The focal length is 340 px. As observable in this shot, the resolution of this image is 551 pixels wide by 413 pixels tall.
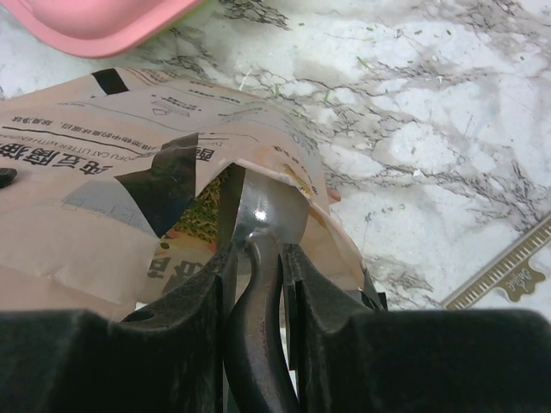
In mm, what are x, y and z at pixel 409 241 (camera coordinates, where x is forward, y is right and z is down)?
(357, 140, 35)

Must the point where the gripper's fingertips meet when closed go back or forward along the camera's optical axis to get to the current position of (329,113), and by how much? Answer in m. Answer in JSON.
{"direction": "forward", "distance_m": 0.183}

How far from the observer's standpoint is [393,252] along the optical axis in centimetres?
36.1

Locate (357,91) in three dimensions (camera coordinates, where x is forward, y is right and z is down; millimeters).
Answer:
(327, 78, -113)

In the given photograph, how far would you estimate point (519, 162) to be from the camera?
1.093 feet

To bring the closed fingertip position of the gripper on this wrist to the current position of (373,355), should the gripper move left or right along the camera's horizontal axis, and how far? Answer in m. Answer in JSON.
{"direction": "right", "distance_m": 0.017}

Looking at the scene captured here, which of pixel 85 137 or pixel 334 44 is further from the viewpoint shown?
pixel 334 44

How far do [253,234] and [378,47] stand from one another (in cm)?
25.7

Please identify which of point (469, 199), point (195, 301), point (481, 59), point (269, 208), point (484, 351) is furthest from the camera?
point (469, 199)

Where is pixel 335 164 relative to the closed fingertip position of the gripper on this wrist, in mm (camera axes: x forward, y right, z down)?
(194, 66, -62)

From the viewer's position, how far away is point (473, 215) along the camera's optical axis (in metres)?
0.347

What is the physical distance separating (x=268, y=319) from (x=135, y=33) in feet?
0.797

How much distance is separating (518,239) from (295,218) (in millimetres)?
314

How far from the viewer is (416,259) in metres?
0.361

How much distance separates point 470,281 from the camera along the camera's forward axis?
0.360 metres

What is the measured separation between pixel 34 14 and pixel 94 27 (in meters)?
0.043

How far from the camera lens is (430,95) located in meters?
0.324

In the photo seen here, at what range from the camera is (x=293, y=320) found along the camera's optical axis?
0.319 feet

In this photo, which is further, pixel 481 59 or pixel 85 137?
pixel 481 59

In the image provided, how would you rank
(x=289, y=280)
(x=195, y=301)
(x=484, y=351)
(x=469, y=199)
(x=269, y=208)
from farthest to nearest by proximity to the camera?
(x=469, y=199), (x=269, y=208), (x=289, y=280), (x=195, y=301), (x=484, y=351)

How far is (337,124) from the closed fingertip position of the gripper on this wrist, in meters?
0.221

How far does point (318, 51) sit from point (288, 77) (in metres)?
0.037

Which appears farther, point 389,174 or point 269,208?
point 389,174

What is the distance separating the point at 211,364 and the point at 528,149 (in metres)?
0.375

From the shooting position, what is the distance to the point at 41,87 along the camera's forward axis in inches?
13.47

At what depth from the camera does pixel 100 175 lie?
0.440 ft

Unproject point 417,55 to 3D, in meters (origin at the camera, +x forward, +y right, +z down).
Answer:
(0.317, 0.132, -0.144)
